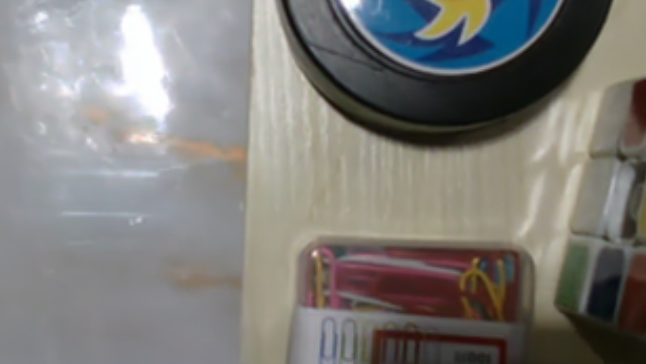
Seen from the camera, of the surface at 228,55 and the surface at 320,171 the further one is the surface at 228,55.
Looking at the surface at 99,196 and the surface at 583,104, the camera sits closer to the surface at 583,104.
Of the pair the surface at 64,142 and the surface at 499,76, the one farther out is the surface at 64,142.
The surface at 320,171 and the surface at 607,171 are 65 mm apart.
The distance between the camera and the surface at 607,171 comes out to 223 mm.
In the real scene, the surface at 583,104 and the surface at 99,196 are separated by 191 mm, point to point.
